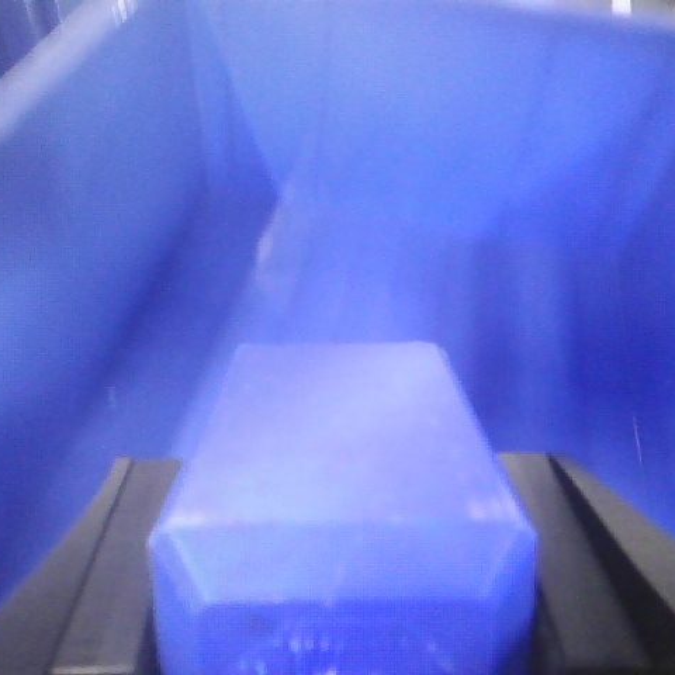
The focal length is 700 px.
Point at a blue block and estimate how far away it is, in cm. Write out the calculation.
Position in the image: (345, 530)
Edge pixels: (166, 509), (519, 509)
Size in pixels = 519 - 166 = 353 px
True size ≈ 3.8 cm
Distance from the camera = focal length * true size / size in pixels = 700 * 3.8 / 353 = 7.5 cm
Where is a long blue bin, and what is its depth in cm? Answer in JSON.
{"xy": [544, 193], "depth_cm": 48.0}
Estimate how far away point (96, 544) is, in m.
0.087
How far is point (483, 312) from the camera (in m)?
0.461
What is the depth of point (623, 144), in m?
0.450
